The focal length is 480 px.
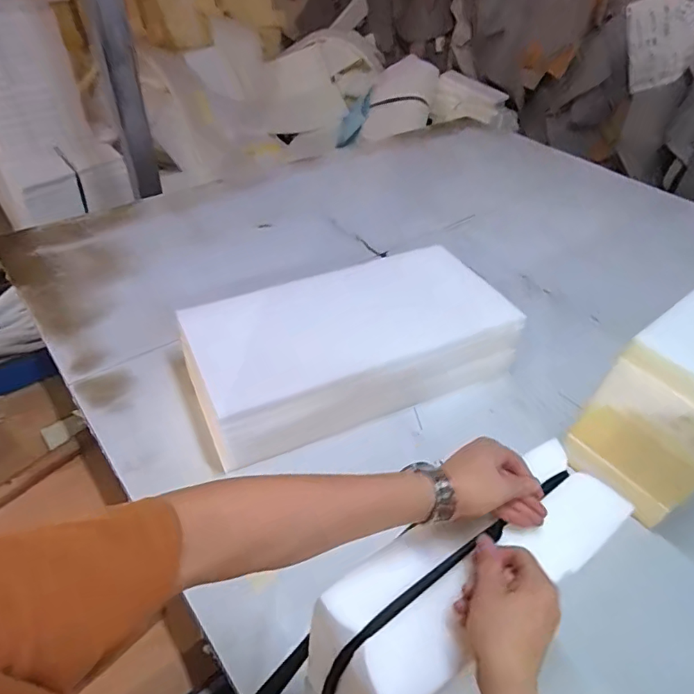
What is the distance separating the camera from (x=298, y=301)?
1.118m

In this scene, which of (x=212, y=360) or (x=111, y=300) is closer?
(x=212, y=360)

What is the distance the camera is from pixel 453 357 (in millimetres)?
1072

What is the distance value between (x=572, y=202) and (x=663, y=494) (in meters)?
1.485

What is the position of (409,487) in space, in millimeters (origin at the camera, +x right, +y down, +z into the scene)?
(60, 135, 465)

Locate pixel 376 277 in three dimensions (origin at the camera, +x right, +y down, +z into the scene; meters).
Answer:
(0.071, -0.166, 1.164)

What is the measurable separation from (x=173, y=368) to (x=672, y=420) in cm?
99.4

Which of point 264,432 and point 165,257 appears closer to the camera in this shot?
point 264,432

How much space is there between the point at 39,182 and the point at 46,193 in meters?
0.059

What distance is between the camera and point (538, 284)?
61.75 inches

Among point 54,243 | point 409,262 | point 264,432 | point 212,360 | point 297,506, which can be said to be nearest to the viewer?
point 297,506

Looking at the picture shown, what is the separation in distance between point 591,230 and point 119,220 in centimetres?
168.4

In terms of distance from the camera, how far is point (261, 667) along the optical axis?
2.326 ft

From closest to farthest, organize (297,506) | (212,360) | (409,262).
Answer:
(297,506) → (212,360) → (409,262)

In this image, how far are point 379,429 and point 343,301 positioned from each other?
12.30 inches

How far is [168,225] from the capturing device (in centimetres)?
153.1

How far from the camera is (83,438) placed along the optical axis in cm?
116.1

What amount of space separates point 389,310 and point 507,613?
2.628 ft

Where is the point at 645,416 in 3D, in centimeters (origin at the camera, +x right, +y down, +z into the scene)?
(50.0, 11.7, 81.2)

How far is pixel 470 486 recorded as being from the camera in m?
0.484

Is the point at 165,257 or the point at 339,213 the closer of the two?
the point at 165,257

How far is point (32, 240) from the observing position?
4.590ft

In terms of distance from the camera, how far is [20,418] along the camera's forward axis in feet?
4.035
